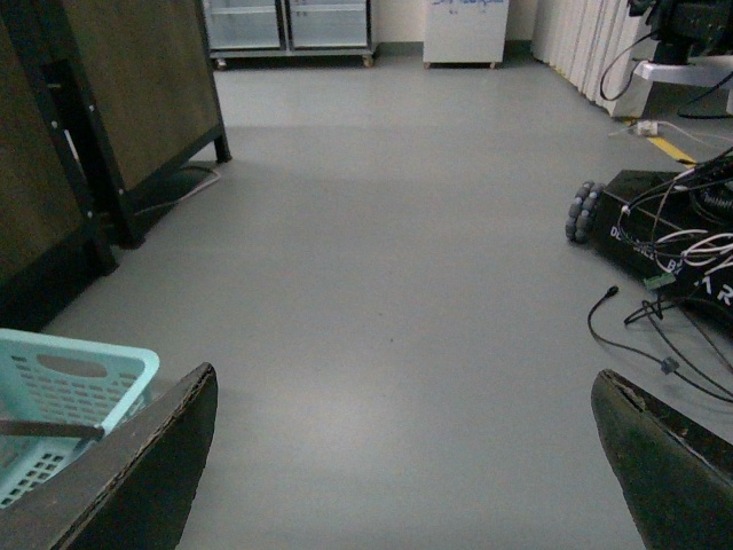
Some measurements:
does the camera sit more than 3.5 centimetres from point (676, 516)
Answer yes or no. Yes
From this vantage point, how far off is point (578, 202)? 113.6 centimetres
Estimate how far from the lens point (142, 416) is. 7.9 centimetres
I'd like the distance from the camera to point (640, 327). 91.0 centimetres
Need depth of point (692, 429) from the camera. 7.8 centimetres
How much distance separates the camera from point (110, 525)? 6.4 centimetres
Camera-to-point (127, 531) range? 6.9 centimetres
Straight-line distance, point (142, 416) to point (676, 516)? 9.3 centimetres
